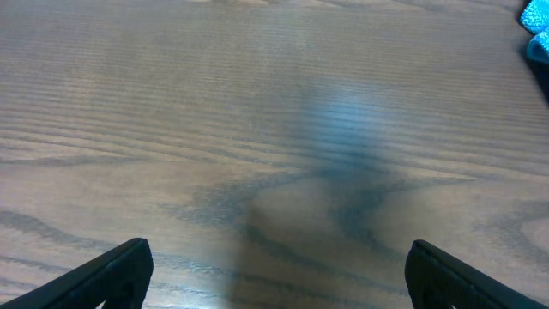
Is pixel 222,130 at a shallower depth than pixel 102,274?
no
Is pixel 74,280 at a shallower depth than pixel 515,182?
yes
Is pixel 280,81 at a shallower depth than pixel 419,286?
no
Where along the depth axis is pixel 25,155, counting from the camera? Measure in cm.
It's 21.8cm away.
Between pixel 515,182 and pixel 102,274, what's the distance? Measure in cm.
Approximately 25.9cm.
